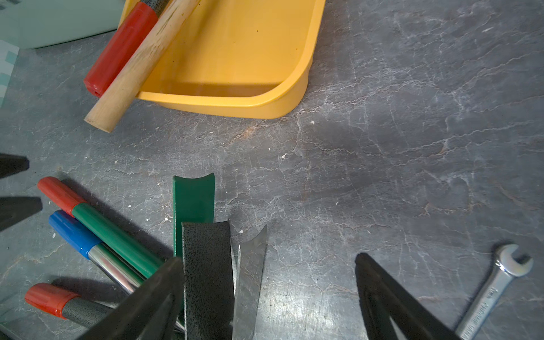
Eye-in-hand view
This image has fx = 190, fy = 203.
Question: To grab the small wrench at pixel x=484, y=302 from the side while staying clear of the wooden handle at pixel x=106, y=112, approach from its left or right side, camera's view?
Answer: right

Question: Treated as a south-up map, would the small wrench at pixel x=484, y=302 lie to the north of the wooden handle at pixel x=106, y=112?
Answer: yes

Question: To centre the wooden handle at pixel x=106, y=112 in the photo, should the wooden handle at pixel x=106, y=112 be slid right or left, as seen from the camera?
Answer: right

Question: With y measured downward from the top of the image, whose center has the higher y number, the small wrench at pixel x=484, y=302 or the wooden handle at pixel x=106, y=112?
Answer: the small wrench

